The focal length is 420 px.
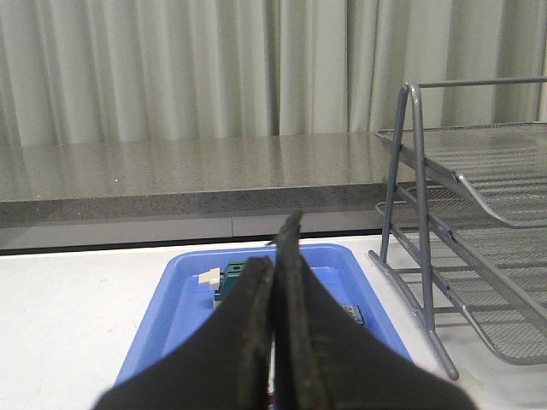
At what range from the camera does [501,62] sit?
1.244m

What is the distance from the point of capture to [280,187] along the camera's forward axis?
714 mm

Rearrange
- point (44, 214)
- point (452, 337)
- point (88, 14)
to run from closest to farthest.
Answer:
point (452, 337) < point (44, 214) < point (88, 14)

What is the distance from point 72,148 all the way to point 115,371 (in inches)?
35.75

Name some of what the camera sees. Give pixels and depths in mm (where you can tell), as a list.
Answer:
- green block (235, 275)
- blue tray (184, 295): 558 mm

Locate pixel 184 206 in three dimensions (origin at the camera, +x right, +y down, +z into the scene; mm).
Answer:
(-154, 34, 715)

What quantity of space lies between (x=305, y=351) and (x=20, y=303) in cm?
61.5

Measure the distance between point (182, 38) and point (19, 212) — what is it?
0.700 metres

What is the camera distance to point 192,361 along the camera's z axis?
69 millimetres

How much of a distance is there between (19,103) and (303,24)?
848mm

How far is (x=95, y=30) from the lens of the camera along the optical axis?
1.205m

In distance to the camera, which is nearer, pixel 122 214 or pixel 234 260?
pixel 234 260

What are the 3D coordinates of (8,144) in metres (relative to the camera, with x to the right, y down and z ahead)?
(-0.803, -0.125, 1.280)

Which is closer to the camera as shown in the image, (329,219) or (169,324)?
(169,324)

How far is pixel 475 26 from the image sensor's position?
123.7 cm

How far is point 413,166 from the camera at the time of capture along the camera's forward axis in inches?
19.61

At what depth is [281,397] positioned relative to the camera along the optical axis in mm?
91

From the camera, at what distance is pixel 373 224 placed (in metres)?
0.743
